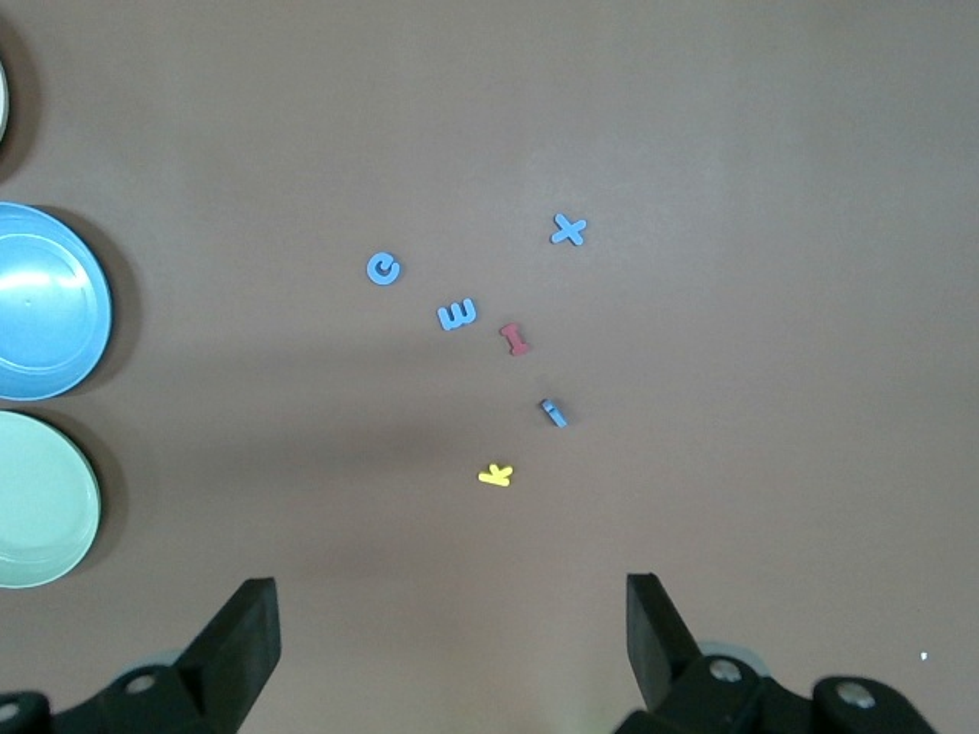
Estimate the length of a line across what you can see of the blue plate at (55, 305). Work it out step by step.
Actual span: about 17.7 cm
Edge pixels: (55, 219), (55, 393)
Span in pixels = 393 - 219 = 174 px
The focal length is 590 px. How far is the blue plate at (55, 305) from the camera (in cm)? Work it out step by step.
Depth = focal length * actual span / span in pixels = 590 * 17.7 / 174 = 60.0 cm
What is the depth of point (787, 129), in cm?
57.0
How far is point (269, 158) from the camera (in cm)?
58.3
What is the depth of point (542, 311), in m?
0.60
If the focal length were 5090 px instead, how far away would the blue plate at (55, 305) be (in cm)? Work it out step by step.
Depth = focal length * actual span / span in pixels = 5090 * 17.7 / 174 = 517.8 cm
